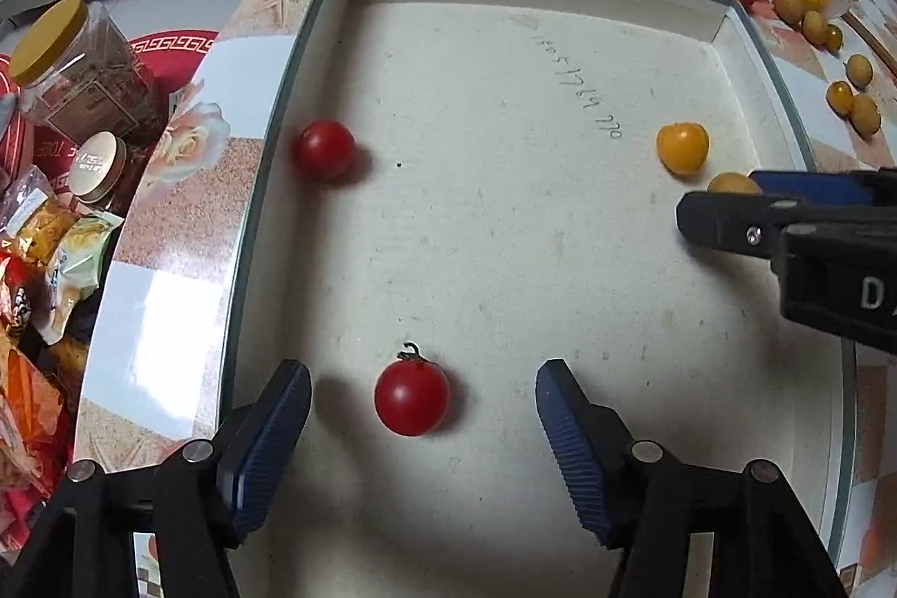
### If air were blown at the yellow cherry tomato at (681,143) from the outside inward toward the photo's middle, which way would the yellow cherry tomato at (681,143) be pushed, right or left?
left

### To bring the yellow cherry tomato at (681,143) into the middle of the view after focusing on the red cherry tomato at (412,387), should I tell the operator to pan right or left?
right

